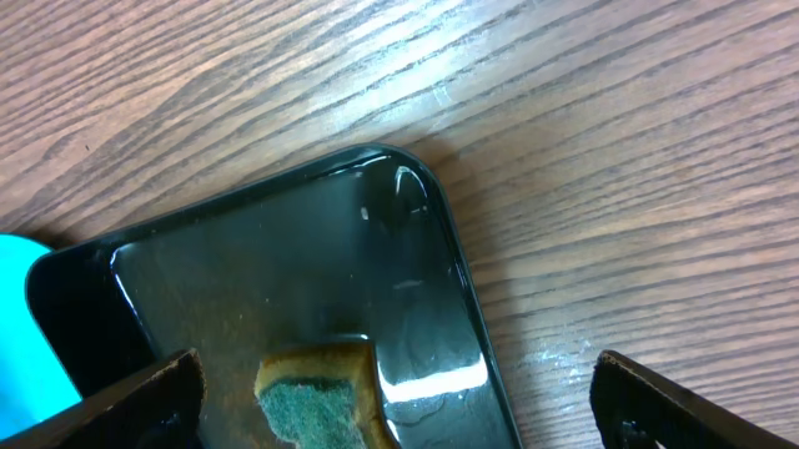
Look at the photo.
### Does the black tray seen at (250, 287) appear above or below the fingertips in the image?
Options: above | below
above

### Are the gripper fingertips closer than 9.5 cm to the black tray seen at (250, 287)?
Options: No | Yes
No

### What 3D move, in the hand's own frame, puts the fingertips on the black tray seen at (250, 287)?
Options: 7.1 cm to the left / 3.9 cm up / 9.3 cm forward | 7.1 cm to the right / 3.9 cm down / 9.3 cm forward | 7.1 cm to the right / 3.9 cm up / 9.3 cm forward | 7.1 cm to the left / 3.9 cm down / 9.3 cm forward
7.1 cm to the left / 3.9 cm down / 9.3 cm forward

